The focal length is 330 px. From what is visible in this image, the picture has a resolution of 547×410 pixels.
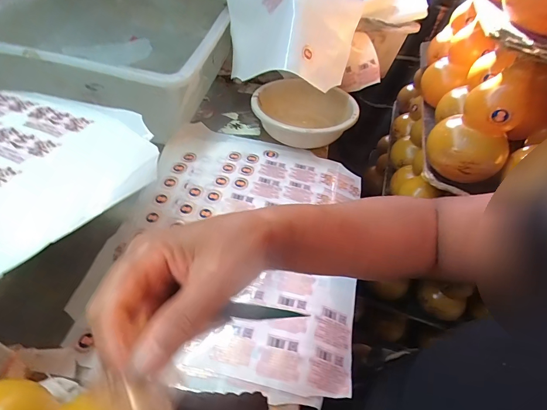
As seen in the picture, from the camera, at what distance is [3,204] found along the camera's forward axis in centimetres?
30.8

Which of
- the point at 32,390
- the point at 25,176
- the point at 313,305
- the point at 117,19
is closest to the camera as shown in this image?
the point at 32,390

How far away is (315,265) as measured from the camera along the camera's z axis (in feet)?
0.914

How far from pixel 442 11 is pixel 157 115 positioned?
999 mm

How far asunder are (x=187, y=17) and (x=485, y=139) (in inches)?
23.96

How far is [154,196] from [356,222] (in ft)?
1.045

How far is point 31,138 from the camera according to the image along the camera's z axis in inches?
14.39

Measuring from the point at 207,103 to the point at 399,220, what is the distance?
1.727 feet

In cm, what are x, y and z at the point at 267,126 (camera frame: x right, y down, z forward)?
(-1.0, -13.5, 57.1)

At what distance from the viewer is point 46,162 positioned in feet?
1.132

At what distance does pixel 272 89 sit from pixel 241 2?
0.508 feet

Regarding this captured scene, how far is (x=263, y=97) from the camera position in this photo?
0.645m

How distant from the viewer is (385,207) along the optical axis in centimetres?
30.7

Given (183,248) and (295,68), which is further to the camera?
(295,68)

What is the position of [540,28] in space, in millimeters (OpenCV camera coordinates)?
(296, -196, 370)

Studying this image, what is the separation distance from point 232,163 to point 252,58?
266mm

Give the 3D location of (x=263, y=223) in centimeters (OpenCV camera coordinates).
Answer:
(-0.7, 1.3, 22.7)

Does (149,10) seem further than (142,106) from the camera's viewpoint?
Yes

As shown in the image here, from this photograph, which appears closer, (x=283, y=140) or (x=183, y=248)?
(x=183, y=248)

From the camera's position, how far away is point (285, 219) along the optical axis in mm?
241

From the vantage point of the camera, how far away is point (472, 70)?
48.9 centimetres

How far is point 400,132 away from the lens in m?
0.804

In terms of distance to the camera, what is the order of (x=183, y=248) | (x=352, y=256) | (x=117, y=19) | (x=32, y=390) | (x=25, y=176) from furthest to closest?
(x=117, y=19) > (x=25, y=176) > (x=352, y=256) > (x=32, y=390) > (x=183, y=248)
